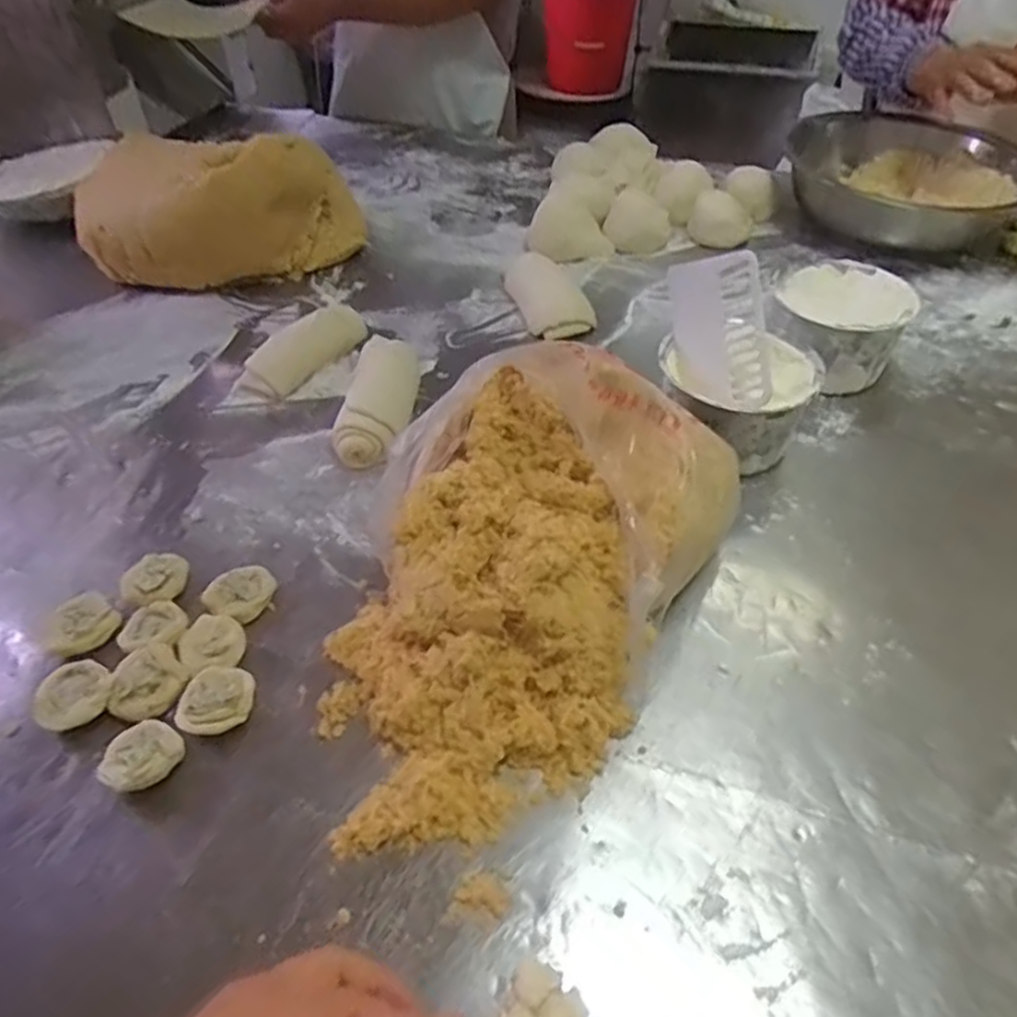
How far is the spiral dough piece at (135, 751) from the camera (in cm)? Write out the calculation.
Endpoints: (168, 725), (111, 789)
Physical size ~ 5.9 cm
Size in pixels = sqrt((168 - 111)**2 + (789 - 725)**2) = 86 px
Focal length ~ 720 px
Distance from the camera = focal length * physical size / size in pixels = 720 * 5.9 / 86 = 49.4 cm
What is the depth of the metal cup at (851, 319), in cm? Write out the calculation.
Endpoints: (765, 307), (920, 307)
Physical size ~ 17.4 cm
Size in pixels = 920 - 765 = 155 px
Distance from the camera = focal length * physical size / size in pixels = 720 * 17.4 / 155 = 80.8 cm
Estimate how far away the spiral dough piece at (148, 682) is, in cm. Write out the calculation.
Endpoints: (112, 679), (188, 679)
Physical size ~ 5.7 cm
Size in pixels = 188 - 112 = 76 px
Distance from the camera = focal length * physical size / size in pixels = 720 * 5.7 / 76 = 54.0 cm
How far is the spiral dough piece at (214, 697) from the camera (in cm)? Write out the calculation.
Endpoints: (178, 701), (254, 701)
Physical size ~ 5.6 cm
Size in pixels = 254 - 178 = 76 px
Distance from the camera = focal length * physical size / size in pixels = 720 * 5.6 / 76 = 53.1 cm
